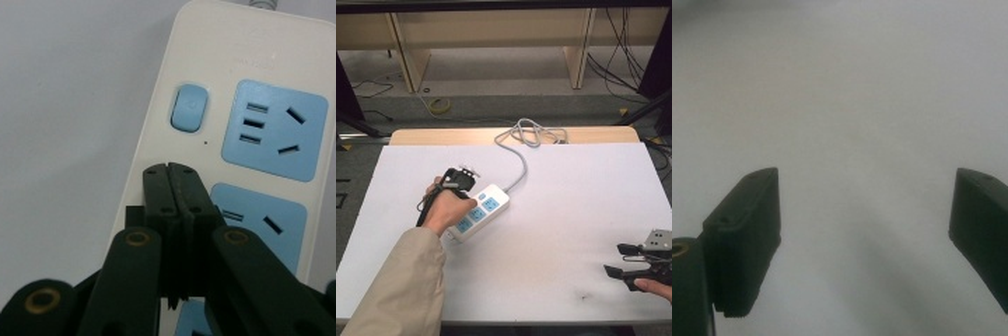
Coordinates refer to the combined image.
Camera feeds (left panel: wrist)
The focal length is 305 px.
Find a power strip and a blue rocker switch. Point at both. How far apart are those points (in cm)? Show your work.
Power strip: at (259, 132), depth ≈ 11.4 cm
Blue rocker switch: at (189, 107), depth ≈ 11.7 cm
Difference across the image ≈ 2.8 cm
Depth difference = 11.7 - 11.4 = 0.3 cm
Straight-line distance = sqrt(difference across the image^2 + depth difference^2) = sqrt(2.8^2 + 0.3^2) = 2.8 cm
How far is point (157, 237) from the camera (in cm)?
7.2
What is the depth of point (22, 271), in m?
0.14
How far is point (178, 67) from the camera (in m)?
0.12
